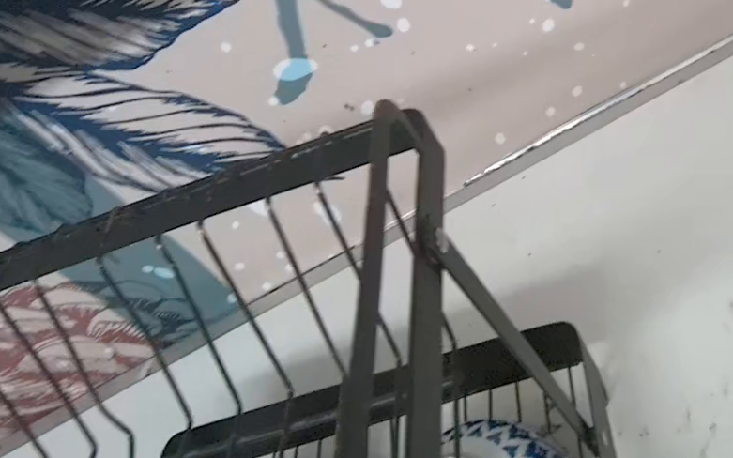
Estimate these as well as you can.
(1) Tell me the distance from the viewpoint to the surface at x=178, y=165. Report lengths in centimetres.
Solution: Roughly 54.7 centimetres
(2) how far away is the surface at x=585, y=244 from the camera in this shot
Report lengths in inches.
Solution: Roughly 17.7 inches
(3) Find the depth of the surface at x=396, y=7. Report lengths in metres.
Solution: Roughly 0.469 metres
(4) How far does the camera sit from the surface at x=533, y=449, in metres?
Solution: Roughly 0.330 metres
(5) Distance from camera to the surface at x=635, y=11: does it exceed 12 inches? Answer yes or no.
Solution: Yes
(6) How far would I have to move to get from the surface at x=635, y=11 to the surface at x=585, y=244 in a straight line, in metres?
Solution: Roughly 0.191 metres
